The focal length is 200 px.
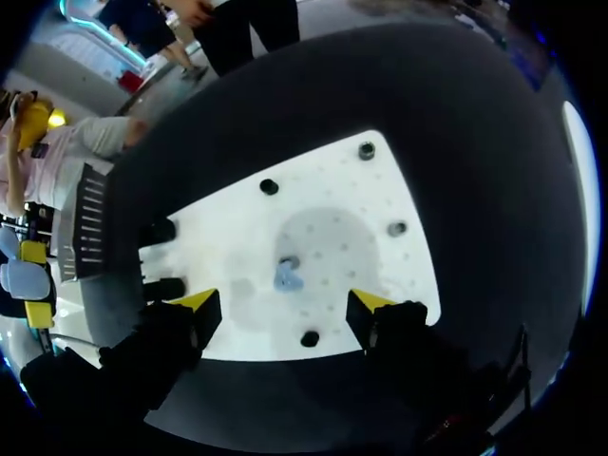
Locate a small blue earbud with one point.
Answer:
(287, 275)

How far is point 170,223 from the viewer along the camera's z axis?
0.178m

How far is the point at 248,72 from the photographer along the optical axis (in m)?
0.204

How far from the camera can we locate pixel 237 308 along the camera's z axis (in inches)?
6.13

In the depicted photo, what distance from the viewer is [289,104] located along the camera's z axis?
0.175 metres

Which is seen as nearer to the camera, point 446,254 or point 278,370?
point 446,254

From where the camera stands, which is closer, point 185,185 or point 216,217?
point 216,217

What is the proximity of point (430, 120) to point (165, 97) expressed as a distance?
2534 millimetres

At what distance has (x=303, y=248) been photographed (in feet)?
0.477

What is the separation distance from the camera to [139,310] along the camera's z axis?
0.668ft

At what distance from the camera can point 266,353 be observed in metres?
0.143

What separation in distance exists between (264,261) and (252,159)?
9.3cm

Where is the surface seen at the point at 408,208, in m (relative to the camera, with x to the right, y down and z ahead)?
(0.082, -0.009, 0.126)

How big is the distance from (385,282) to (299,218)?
0.078 meters

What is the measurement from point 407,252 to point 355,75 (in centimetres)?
17.5

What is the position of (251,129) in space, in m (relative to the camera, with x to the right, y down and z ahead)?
(-0.041, -0.092, 0.183)

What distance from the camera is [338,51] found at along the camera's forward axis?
0.169 meters
